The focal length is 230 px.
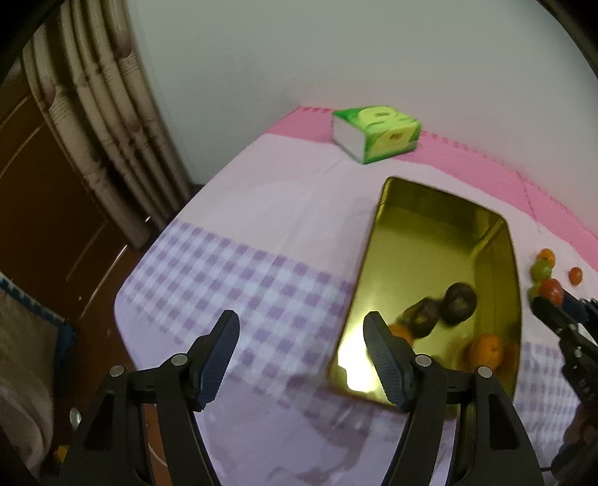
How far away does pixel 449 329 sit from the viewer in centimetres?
18.7

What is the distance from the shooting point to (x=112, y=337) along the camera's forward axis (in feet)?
2.44

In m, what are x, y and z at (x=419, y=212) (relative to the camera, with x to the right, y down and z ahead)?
(0.156, -0.052, 0.268)

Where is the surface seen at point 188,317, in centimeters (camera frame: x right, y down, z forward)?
(-11.9, 6.9, 21.8)

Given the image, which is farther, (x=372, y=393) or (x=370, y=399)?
(x=372, y=393)

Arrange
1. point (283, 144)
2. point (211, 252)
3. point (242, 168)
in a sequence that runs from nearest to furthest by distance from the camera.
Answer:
point (211, 252), point (242, 168), point (283, 144)

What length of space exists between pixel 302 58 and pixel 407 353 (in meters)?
0.57

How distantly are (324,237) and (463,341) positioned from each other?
19.3 centimetres

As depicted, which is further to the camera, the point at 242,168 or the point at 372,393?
the point at 242,168

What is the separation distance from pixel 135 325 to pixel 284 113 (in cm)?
58.2

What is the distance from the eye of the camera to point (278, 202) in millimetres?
297

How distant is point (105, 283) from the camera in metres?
0.89

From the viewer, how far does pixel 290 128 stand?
0.42 meters

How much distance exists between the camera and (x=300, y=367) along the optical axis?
185 millimetres

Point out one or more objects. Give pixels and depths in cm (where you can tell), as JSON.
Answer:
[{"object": "brown cabinet", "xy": [45, 194]}, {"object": "curtain", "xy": [111, 123]}, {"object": "gold metal tin", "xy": [410, 231], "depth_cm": 25.6}, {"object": "green tissue box", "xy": [378, 133], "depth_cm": 29.4}]

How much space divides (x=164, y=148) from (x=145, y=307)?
0.88m

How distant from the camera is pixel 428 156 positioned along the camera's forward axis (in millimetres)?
347

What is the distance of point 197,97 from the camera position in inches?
23.02
